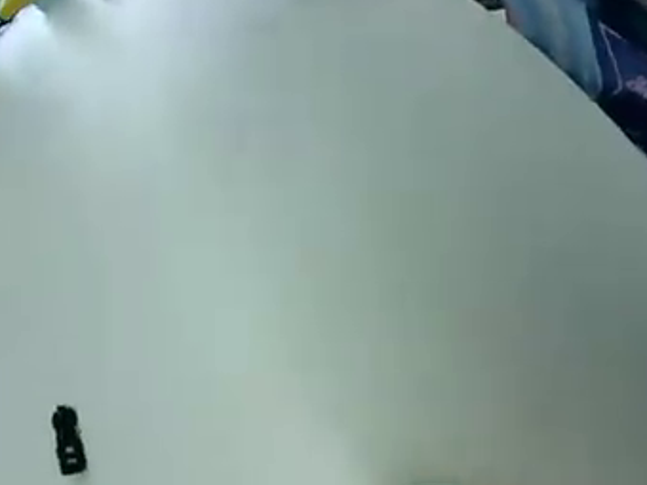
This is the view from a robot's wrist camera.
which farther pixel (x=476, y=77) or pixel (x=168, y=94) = Pixel (x=168, y=94)
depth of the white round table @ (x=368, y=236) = 146 mm
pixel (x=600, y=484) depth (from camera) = 91 mm
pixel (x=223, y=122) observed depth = 190 mm
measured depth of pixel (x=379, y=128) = 163 mm
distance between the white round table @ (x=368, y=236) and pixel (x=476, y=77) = 90 mm
